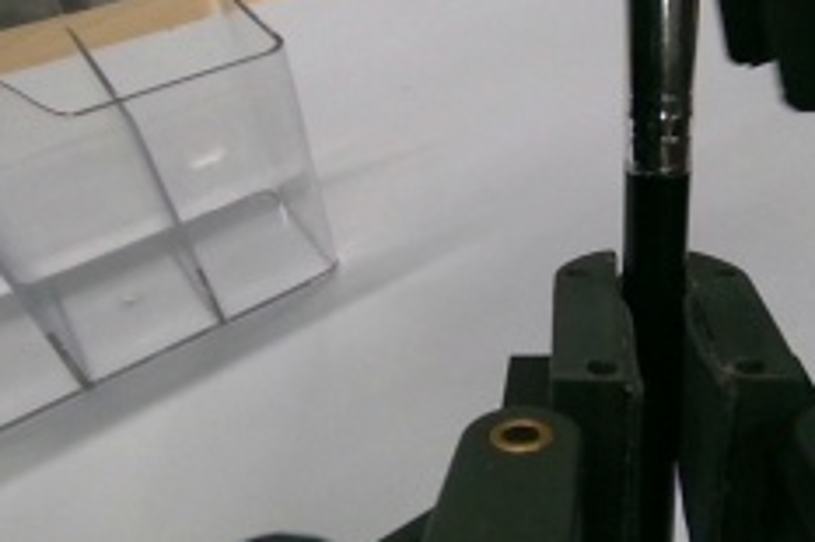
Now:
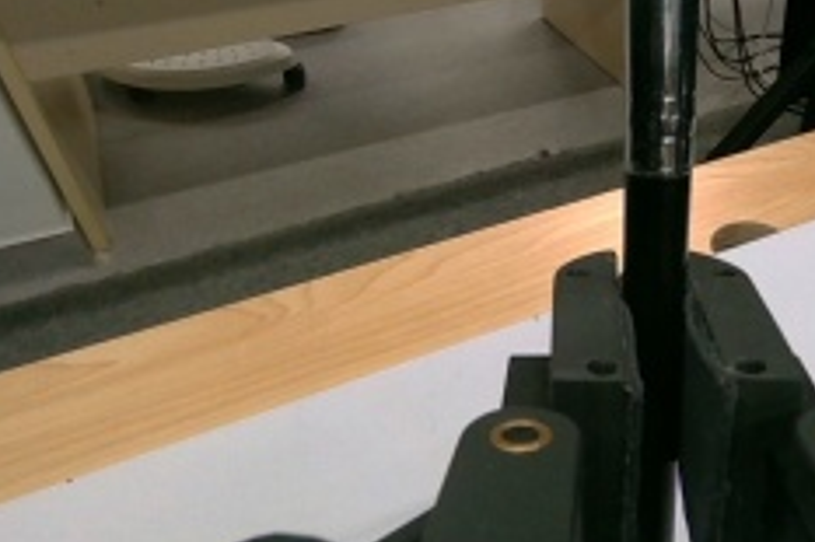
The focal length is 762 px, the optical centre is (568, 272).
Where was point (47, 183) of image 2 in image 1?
out of view
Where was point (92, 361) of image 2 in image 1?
out of view
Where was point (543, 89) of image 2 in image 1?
out of view
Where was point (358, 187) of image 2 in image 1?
hidden
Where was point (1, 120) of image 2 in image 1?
out of view
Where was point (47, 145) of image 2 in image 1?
out of view
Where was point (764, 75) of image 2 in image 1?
out of view
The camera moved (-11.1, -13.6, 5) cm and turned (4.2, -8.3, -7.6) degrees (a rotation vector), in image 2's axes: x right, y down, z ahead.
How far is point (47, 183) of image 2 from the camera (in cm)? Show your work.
In image 1: out of view, so can't triangulate
Depth ≈ 120.1 cm
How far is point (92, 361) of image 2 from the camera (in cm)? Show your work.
In image 1: out of view, so can't triangulate
Depth ≈ 36.0 cm
